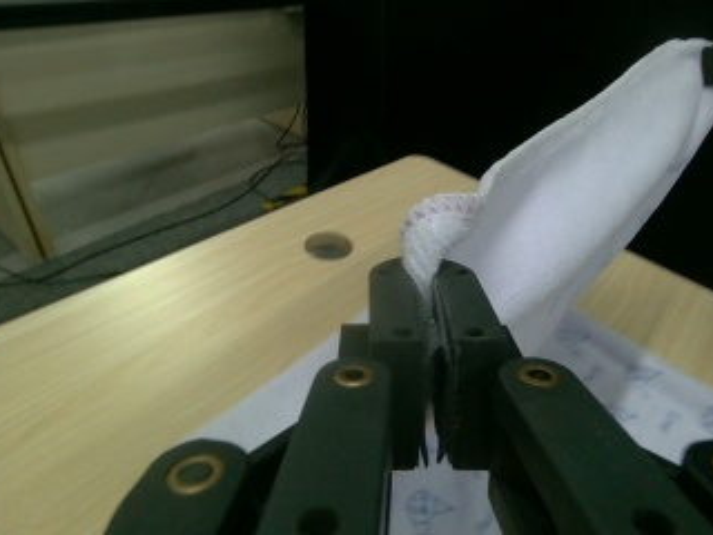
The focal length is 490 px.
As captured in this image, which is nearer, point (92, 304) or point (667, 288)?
point (92, 304)

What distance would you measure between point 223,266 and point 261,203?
1328 mm

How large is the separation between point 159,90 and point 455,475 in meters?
1.459

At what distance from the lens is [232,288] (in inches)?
17.12

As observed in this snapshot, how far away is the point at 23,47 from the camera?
1143 millimetres

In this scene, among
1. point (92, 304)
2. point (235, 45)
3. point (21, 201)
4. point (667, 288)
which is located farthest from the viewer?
point (235, 45)

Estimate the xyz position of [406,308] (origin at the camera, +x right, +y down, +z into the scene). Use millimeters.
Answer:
(9, 8, 90)

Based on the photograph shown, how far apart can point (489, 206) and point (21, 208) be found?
1.474 metres

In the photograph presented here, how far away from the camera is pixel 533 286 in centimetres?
15.6

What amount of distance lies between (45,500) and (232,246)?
26.0 centimetres

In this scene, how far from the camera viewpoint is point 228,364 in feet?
1.213

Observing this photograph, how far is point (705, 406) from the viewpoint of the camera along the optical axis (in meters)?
0.369

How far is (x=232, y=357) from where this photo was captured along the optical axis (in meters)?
0.374

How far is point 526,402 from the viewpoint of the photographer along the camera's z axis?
6.4 cm

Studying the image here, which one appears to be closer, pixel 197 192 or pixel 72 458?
pixel 72 458

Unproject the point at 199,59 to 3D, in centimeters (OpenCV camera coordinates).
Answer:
(-48.1, -63.9, 149.4)

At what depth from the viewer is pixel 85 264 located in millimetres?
1403

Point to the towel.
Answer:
[589, 201]
